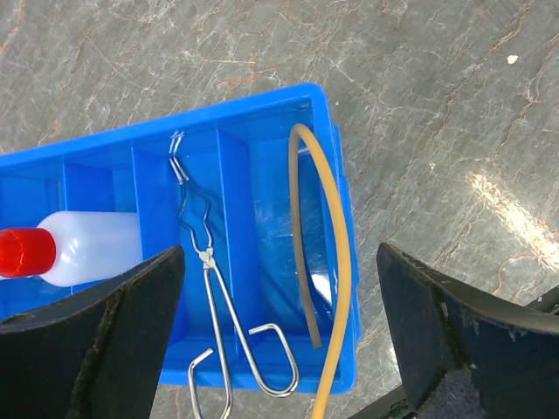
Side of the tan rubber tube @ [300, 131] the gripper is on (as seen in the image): left
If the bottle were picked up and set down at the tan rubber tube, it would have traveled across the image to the right.
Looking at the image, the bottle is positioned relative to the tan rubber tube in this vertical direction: down.
